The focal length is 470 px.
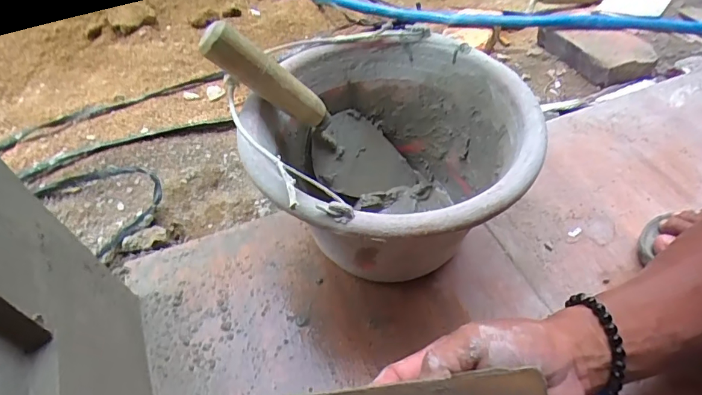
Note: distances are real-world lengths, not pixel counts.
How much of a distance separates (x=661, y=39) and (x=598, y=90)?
8.26 inches

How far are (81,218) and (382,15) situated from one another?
1.799ft

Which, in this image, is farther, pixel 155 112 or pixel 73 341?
pixel 155 112

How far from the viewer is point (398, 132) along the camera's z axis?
1.703 feet

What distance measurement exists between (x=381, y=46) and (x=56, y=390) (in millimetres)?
384

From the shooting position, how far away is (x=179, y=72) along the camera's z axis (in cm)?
68.2

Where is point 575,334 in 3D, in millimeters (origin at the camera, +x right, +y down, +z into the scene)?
(144, 88, 299)

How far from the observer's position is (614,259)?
466mm

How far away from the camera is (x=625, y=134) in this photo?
1.886 feet

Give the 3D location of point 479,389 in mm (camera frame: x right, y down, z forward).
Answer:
(69, 103, 251)

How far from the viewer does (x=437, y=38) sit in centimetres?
45.4

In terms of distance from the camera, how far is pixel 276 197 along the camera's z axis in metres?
0.345

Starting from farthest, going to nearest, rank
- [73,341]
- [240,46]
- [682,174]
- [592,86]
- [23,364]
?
[592,86], [682,174], [240,46], [73,341], [23,364]

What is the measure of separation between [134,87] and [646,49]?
0.736 metres

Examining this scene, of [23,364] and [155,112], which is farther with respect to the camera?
[155,112]

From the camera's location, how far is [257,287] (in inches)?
18.31

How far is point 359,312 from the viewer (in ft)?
1.464

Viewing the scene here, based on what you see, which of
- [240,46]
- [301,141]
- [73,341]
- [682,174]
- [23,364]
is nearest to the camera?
[23,364]

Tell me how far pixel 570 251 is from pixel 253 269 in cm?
32.6

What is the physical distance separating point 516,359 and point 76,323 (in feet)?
0.963

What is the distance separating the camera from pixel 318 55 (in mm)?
457

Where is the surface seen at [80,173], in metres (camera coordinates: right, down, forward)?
(-0.334, -0.029, 0.577)

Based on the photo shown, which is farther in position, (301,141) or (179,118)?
(179,118)
